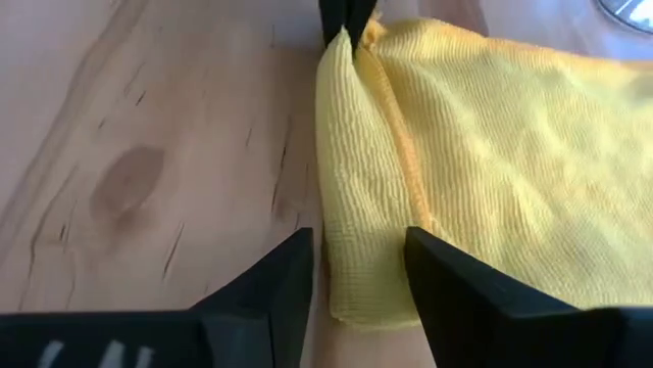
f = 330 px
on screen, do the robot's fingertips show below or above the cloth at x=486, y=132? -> The robot's fingertips appear below the cloth at x=486, y=132 in the photo.
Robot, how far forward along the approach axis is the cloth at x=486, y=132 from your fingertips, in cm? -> Close to 5.1 centimeters.
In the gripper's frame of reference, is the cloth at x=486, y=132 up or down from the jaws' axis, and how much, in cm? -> It's 2.6 centimeters up in the gripper's frame.
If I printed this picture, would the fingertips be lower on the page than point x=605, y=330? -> No.
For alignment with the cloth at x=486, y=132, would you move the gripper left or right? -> Right, judging by the image.
